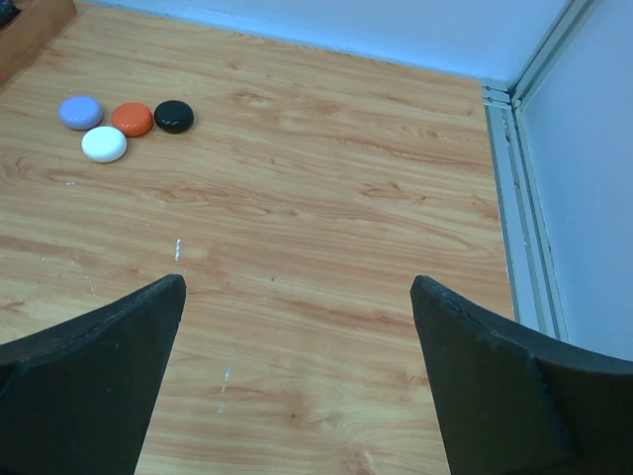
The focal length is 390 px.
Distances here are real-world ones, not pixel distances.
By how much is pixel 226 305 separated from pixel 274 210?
0.128 meters

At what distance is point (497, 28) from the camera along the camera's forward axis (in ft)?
1.969

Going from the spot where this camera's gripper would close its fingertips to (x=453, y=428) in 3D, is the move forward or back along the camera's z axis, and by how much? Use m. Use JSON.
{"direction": "back", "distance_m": 0.040}

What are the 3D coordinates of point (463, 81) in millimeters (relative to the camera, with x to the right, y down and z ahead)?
(249, -255, 636)

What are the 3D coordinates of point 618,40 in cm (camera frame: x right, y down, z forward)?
(38.1, -24.3, 47.6)

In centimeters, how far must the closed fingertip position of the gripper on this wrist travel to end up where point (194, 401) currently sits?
25.1

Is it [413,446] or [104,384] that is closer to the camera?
[104,384]

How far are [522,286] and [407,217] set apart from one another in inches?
6.27

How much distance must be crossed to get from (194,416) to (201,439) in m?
0.020

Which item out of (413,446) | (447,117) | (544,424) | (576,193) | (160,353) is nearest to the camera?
(544,424)

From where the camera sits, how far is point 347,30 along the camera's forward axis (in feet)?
2.085

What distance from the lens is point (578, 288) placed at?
46.7cm

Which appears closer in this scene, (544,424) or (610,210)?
(544,424)

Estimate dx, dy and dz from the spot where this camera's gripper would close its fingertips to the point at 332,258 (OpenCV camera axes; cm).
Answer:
(2.8, 0.7, 28.4)

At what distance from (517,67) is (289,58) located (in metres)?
0.389

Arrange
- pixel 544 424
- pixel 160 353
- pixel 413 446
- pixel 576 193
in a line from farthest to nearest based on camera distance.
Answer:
pixel 576 193 → pixel 413 446 → pixel 160 353 → pixel 544 424

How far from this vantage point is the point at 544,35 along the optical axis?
0.597 meters

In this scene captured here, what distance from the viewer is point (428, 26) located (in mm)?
613

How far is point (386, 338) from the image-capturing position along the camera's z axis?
392 mm

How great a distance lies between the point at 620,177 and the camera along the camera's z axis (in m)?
0.433

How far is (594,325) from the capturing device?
430 mm

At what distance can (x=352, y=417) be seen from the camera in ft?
1.149

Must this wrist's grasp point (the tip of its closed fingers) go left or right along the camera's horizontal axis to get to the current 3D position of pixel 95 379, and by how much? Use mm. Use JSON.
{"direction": "left", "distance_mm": 45}

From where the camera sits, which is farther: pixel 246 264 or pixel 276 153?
pixel 276 153

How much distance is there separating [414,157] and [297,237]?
213 millimetres

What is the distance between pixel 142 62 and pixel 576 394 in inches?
25.44

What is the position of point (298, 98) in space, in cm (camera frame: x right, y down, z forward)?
(-2.3, -20.0, 56.4)
